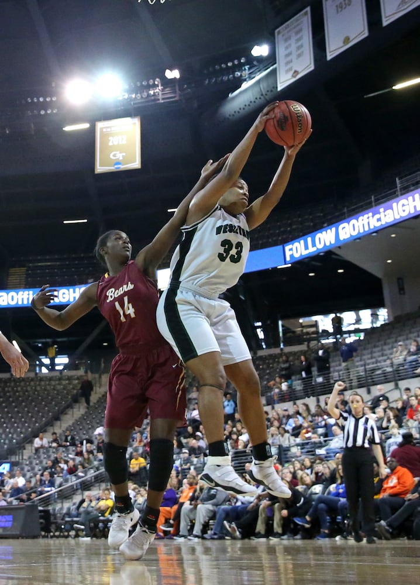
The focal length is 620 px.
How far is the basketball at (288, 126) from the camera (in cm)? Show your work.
Opposite edges: (264, 124), (311, 124)
Actual size ≈ 27.8 cm
Size in the image = 311 - 264 = 47 px
Distance from the camera = focal length * actual size / size in the image = 620 * 27.8 / 47 = 366.7 cm
